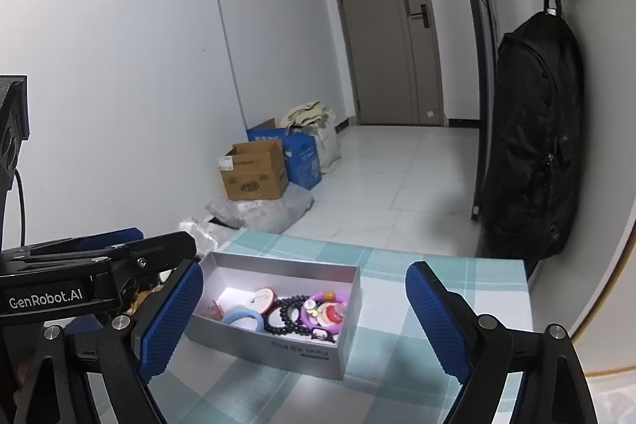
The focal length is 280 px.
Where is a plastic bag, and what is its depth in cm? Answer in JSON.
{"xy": [271, 216], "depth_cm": 113.7}
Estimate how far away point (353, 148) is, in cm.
204.1
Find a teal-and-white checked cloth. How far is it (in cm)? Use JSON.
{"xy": [226, 406], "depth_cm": 18.5}
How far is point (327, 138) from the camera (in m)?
1.630
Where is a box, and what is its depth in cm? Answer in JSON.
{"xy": [231, 277], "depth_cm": 32.6}
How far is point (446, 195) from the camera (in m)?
1.215
